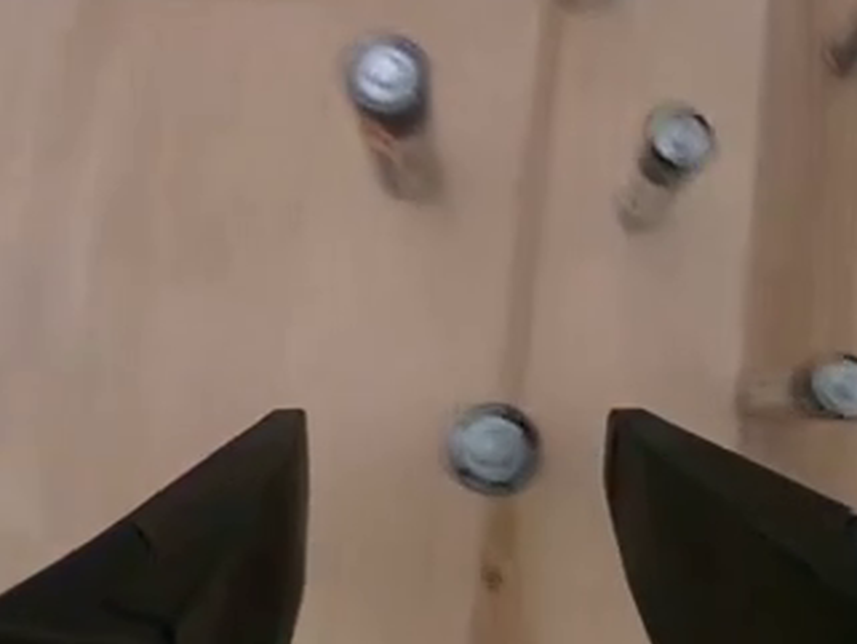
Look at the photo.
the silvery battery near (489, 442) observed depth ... 12.8 centimeters
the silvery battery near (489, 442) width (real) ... 1.3 centimeters
